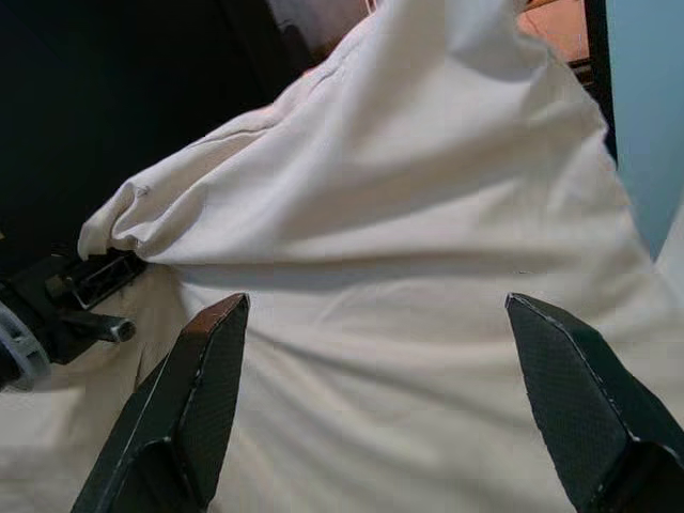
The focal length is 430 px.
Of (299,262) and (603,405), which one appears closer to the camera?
(603,405)

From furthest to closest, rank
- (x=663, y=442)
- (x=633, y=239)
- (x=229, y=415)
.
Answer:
(x=633, y=239) > (x=229, y=415) > (x=663, y=442)

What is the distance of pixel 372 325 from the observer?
19.5 cm

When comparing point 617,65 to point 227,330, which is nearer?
point 227,330

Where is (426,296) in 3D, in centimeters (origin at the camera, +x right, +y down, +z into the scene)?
(3.7, 2.0, 18.7)

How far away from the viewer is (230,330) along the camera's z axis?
0.307 ft

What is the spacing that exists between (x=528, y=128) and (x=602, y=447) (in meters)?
0.13

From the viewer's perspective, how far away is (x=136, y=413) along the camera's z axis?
0.231 ft

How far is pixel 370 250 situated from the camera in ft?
0.60

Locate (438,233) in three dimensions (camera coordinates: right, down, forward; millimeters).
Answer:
(39, -7, 175)

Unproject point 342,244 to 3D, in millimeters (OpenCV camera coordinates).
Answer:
(1, -3, 188)

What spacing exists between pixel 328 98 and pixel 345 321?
0.10m

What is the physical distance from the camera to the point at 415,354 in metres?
0.19

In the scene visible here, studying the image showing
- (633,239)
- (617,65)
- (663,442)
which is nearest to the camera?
(663,442)

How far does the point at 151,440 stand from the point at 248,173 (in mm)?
143

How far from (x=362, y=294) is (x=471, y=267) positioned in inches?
1.91

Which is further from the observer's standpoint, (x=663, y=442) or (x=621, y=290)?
(x=621, y=290)

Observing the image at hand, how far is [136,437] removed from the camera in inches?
2.62

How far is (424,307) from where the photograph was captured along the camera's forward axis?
0.19 m

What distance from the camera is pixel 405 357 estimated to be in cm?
19.2

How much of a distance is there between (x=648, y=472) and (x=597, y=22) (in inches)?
29.62

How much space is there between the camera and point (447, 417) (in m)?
0.19

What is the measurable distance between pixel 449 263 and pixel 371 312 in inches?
1.61
